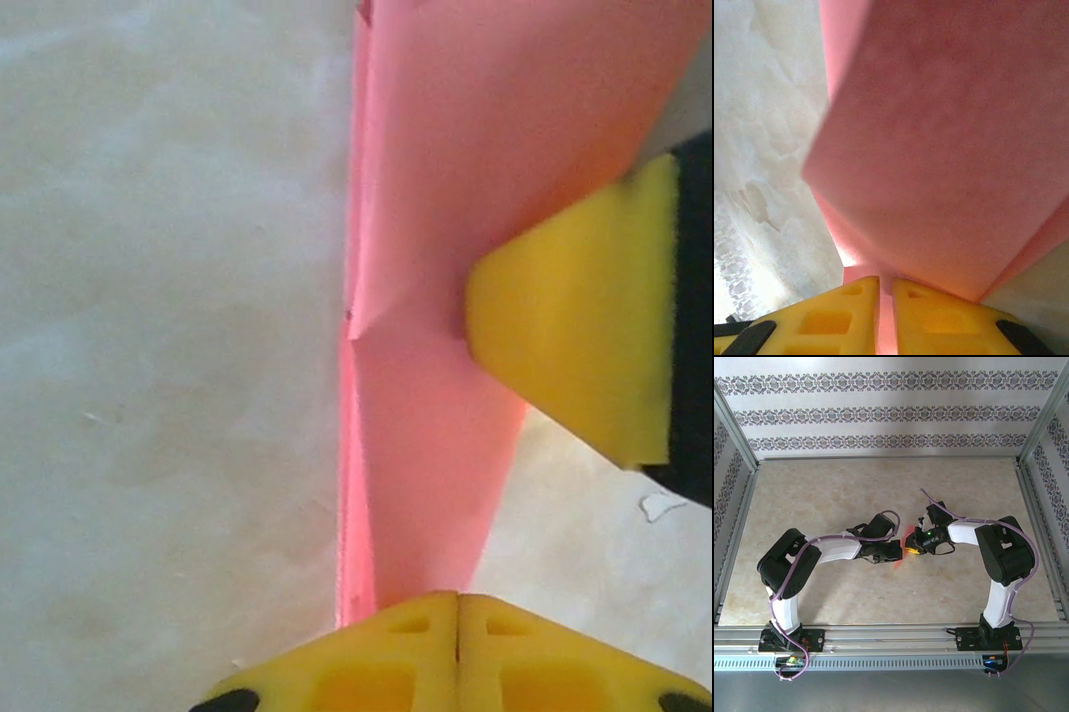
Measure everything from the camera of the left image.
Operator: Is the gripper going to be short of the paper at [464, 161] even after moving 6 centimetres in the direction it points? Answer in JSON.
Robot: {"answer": false}
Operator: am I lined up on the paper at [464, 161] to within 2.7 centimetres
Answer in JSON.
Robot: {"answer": false}
